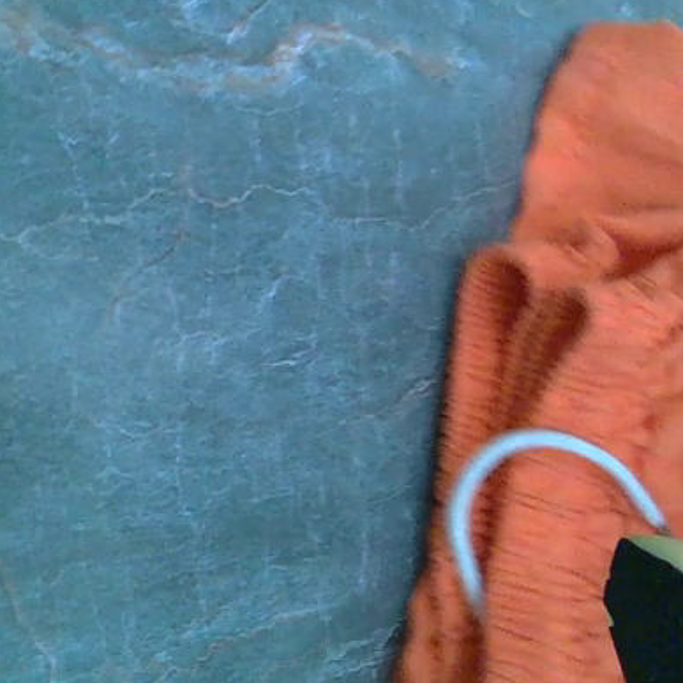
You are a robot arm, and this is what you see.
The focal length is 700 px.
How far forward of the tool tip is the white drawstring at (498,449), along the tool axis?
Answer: 0.09 m
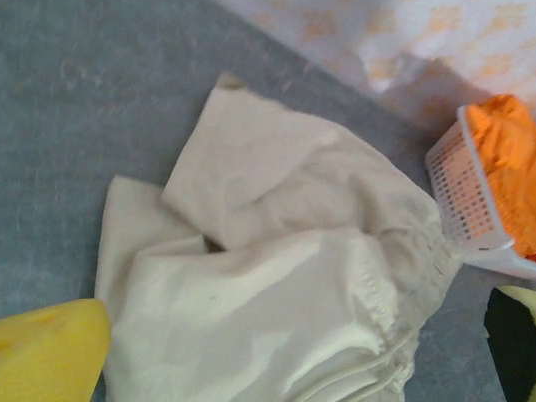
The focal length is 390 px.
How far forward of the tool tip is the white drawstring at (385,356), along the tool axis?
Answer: 0.19 m
